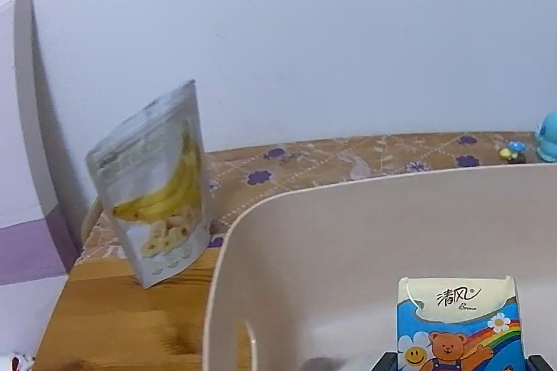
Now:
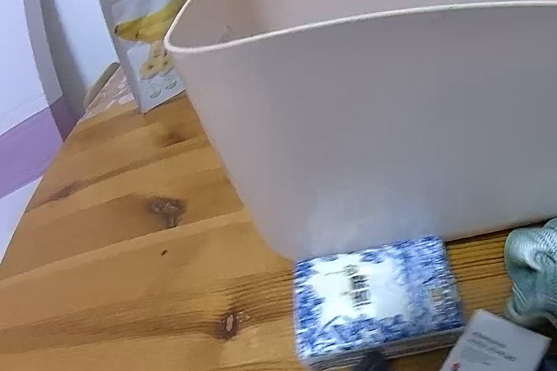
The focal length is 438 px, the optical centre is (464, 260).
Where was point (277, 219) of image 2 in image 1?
out of view
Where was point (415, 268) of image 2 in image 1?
out of view
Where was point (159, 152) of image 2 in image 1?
[168, 360]
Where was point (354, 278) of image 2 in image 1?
out of view
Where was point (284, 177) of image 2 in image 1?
out of view
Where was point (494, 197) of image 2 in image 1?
out of view
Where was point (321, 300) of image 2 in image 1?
out of view
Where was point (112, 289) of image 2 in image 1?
out of view
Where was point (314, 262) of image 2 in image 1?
out of view
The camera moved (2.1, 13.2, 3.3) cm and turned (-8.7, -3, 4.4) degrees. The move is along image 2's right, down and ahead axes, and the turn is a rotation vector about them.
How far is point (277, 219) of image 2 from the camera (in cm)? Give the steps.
Same point in image 1: out of view, so can't triangulate
Estimated depth ≈ 15.8 cm
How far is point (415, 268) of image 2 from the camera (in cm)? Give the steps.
Same point in image 1: out of view, so can't triangulate
Estimated depth ≈ 17.4 cm
